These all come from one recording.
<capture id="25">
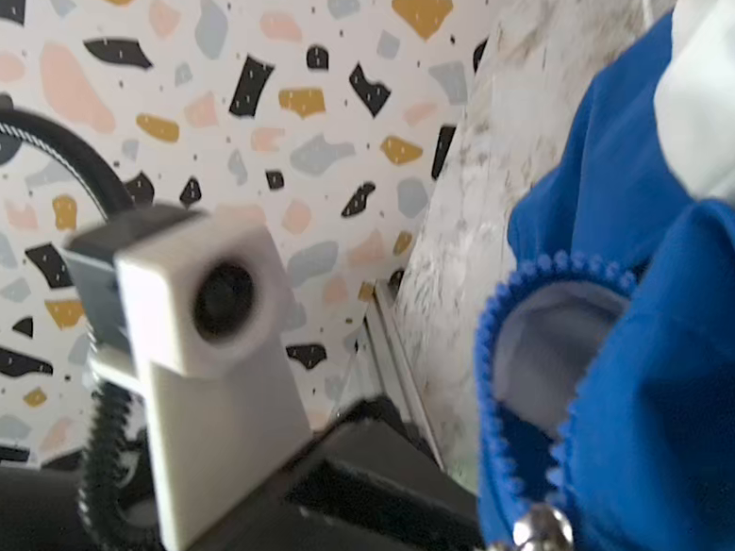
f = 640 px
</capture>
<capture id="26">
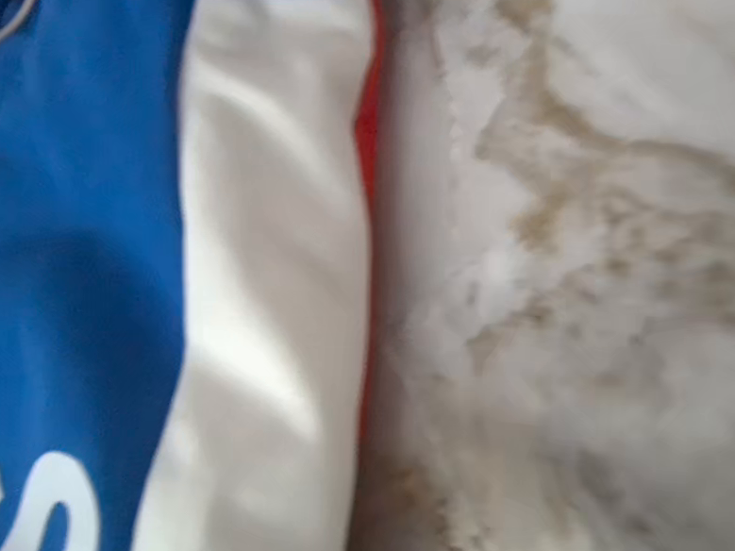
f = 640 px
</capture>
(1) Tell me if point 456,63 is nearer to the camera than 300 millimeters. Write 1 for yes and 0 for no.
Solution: 1
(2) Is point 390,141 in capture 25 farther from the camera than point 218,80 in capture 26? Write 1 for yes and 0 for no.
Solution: 1
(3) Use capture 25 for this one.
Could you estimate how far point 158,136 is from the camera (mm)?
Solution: 606 millimeters
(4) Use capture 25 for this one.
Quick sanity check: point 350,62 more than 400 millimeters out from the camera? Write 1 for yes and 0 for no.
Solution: 1
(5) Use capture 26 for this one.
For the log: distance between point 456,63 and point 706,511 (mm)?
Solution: 89 millimeters
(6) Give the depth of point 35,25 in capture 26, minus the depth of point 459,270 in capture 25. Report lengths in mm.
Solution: -330 millimeters
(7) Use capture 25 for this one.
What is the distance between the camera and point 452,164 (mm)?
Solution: 540 millimeters
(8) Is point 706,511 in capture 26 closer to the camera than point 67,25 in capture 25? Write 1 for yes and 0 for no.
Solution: 1
